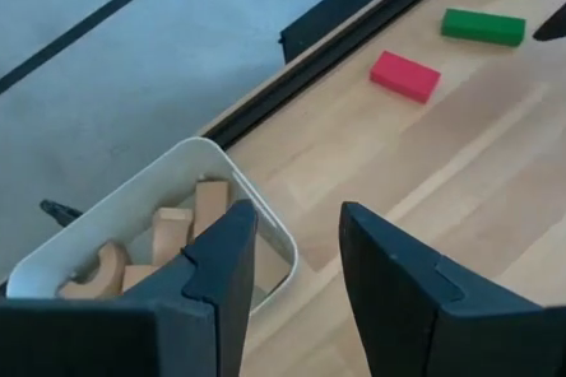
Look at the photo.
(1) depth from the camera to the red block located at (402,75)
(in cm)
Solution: 40
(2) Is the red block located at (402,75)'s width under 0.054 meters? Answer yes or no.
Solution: Yes.
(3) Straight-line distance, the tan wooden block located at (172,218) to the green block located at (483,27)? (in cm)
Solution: 35
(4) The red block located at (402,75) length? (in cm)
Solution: 6
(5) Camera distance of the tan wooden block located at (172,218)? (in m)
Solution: 0.36
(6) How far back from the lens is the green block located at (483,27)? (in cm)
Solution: 41
